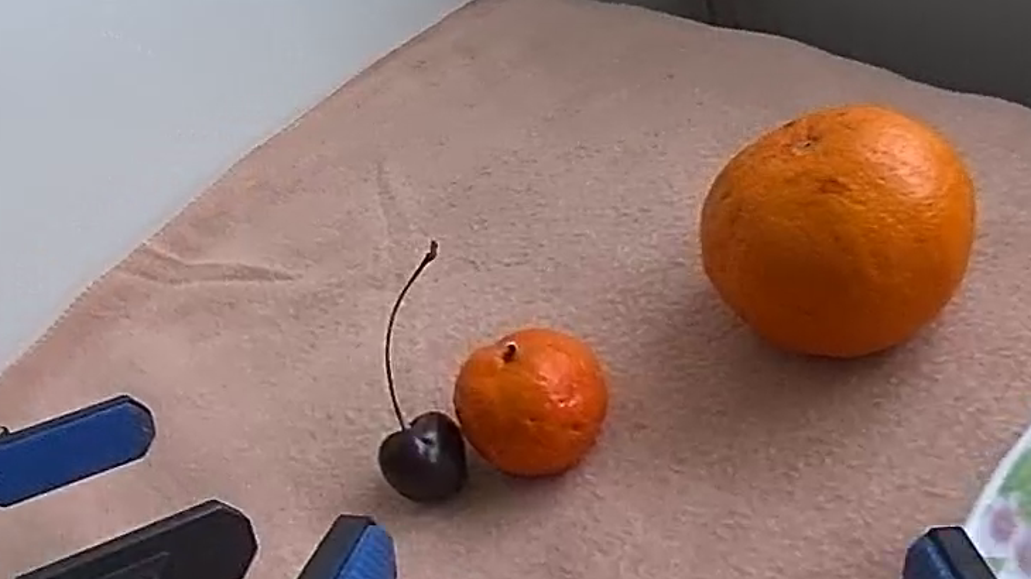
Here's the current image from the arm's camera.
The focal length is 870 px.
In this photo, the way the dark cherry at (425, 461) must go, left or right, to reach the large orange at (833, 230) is right.
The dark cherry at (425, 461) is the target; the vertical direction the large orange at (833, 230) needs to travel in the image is down.
